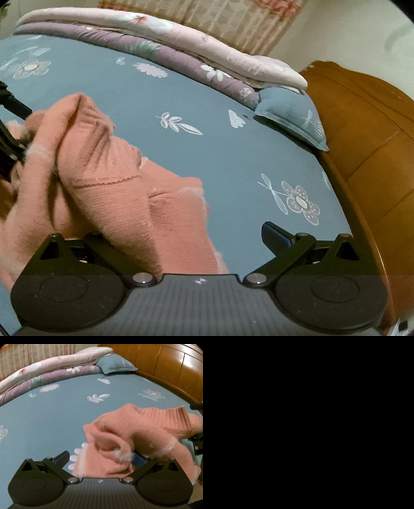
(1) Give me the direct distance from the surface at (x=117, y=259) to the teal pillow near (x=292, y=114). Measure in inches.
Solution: 34.6
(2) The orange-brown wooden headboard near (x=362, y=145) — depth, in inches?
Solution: 24.3
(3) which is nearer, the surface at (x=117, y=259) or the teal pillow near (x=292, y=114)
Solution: surface at (x=117, y=259)
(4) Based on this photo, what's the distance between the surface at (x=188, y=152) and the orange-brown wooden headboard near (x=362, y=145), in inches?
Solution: 30.6
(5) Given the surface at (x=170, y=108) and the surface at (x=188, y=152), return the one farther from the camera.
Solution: surface at (x=170, y=108)
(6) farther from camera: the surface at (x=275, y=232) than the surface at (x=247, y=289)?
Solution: yep
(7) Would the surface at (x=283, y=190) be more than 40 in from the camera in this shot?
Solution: nope
